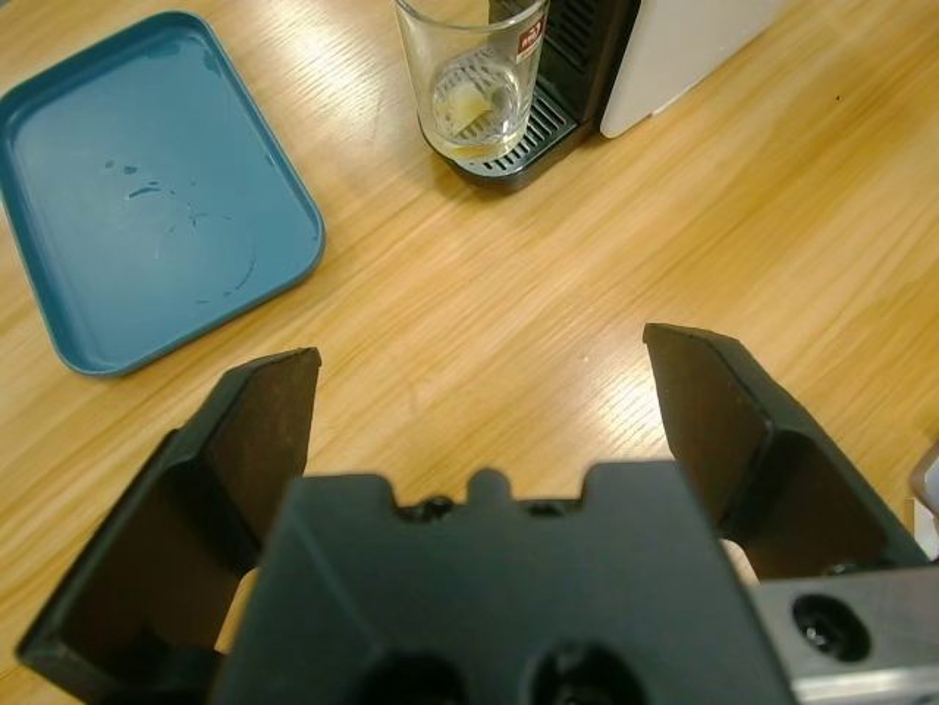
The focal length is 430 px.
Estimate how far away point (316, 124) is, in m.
0.293
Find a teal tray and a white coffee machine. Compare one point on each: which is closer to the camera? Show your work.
Teal tray: pixel (138, 176), depth ≈ 28.1 cm
White coffee machine: pixel (668, 44), depth ≈ 23.5 cm
Depths: 23.5 < 28.1
Closer to the camera: white coffee machine
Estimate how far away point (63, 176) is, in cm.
28.1
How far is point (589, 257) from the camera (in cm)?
27.5
